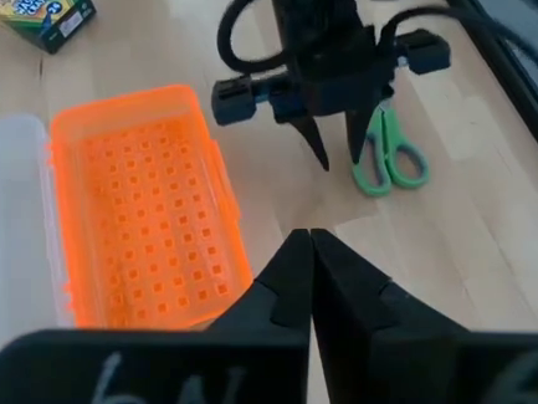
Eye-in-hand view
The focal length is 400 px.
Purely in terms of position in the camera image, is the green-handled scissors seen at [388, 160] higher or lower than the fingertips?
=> Higher.
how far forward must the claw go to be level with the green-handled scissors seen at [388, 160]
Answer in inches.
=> ~11.3 inches.
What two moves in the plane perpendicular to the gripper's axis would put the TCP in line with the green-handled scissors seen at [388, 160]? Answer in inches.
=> Right by 4.2 inches, down by 2.4 inches.
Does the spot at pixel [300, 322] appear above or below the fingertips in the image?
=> Below.
